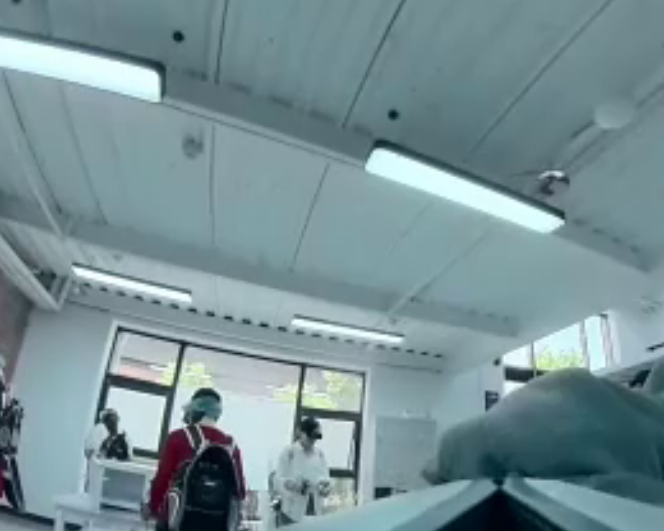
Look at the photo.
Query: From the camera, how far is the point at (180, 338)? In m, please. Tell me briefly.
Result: I'd estimate 5.54 meters.
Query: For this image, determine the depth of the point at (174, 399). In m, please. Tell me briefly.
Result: 5.28 meters from the camera.
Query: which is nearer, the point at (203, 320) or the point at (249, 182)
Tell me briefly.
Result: Closer: the point at (249, 182)
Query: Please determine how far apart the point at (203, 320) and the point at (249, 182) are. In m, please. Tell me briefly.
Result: I get 3.22 meters.
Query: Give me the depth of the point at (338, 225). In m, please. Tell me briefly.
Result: Looks like 3.08 meters.
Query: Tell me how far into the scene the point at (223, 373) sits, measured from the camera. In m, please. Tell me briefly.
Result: Around 5.55 meters.
